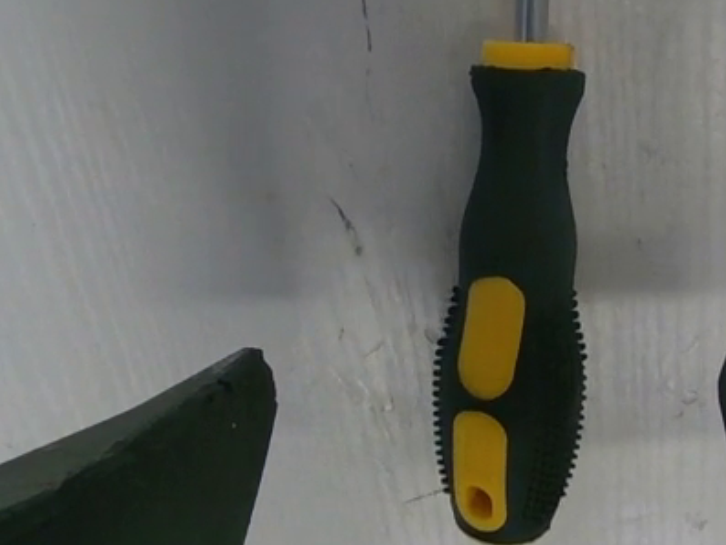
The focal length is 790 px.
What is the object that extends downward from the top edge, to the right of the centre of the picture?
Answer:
It appears to be a screwdriver, with its handle pointing towards the bottom of the picture.
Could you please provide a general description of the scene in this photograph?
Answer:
The photograph shows a tool with a dark green and yellow handle and a metal shaft lying on a pale, scuffed surface. A dark, tapering object extends into the frame from the lower left, and a small part of another dark object is visible at the right edge. Soft shadows fall across the surface.
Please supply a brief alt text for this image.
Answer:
Green and yellow screwdriver handle on a pale surface
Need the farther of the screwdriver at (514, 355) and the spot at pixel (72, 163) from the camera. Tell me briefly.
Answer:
That's the spot at pixel (72, 163).
